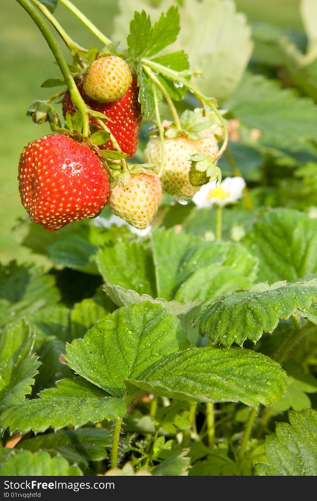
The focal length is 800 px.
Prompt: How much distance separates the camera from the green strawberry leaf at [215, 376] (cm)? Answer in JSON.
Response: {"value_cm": 28.9}

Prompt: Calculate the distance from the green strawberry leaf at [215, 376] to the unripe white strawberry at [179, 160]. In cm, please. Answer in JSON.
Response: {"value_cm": 9.4}

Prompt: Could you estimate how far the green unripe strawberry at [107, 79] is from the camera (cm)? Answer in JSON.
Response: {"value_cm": 29.8}

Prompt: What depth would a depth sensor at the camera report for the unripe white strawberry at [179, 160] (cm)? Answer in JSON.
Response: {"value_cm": 33.2}

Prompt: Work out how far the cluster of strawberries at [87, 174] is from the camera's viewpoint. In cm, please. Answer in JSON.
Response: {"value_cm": 29.5}

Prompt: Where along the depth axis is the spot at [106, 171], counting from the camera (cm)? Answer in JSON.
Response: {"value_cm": 30.5}

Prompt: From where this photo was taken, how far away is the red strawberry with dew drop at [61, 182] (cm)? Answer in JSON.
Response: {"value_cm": 29.7}

